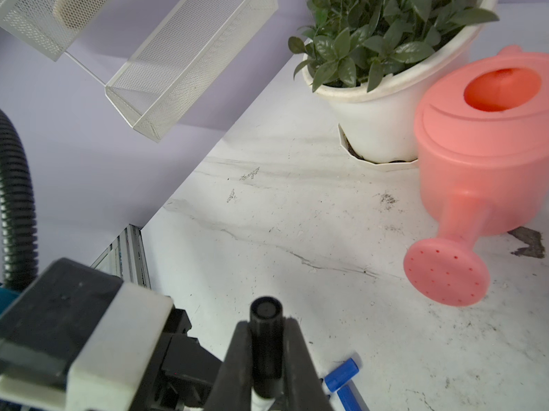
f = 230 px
(1) Is it the surface at <23, 308> or the surface at <351, 46> that's closer to the camera?
Solution: The surface at <23, 308>.
(2) Estimate the distance from the camera to the surface at <248, 354>. I need it in centimeters.
Solution: About 7.4 centimeters.
(3) Compute the depth of the surface at <369, 183> in camera coordinates. I need it in centimeters.
Solution: About 32.2 centimeters.
(4) More than 30 centimeters between the camera and the surface at <387, 80>? Return a boolean.
Solution: False
(5) Camera-to-surface at <301, 285> range, in centimeters?
Solution: About 31.0 centimeters.
(6) Is the surface at <484, 306> in excess of 30 centimeters from the lens? Return a boolean.
Solution: False
(7) How far would I have to move to get from the surface at <23, 308> to the surface at <248, 354> in a straight line, in centimeters?
Solution: About 7.1 centimeters.
